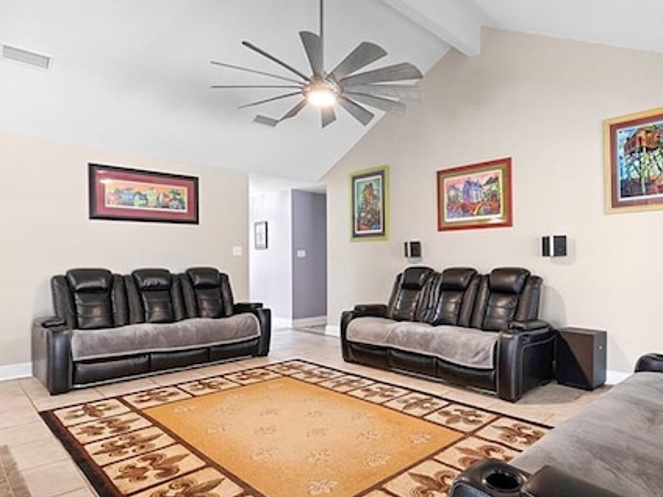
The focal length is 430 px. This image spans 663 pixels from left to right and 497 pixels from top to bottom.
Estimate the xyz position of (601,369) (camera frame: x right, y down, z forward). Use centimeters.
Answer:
(250, 112, 359)

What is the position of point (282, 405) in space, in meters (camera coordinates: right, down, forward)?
(-0.37, 1.27, 3.50)

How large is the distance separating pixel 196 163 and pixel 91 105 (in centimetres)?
143

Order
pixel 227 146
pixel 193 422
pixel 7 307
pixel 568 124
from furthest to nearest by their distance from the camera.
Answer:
pixel 227 146 → pixel 7 307 → pixel 568 124 → pixel 193 422

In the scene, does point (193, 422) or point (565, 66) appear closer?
point (193, 422)

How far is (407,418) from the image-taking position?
309cm

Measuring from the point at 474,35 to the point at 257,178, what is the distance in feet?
12.9

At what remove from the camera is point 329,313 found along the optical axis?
22.4 ft

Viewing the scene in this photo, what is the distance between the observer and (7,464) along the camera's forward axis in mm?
2701

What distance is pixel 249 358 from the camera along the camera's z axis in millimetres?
5273

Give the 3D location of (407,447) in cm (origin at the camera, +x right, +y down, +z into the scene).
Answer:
(49, 125, 260)

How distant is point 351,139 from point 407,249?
1919 mm

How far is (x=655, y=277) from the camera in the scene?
3.42 m

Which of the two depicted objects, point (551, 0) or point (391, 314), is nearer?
point (551, 0)

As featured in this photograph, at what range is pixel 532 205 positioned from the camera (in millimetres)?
4299

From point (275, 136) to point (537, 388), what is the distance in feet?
14.6

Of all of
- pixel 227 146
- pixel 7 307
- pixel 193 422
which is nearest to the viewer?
pixel 193 422

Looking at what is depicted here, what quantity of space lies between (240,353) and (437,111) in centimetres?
383

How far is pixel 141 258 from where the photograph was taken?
5.71 meters

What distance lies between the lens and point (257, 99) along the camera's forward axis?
531 centimetres

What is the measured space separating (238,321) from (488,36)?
4351 millimetres

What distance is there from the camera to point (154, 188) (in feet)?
19.0

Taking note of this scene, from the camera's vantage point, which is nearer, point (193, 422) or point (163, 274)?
point (193, 422)
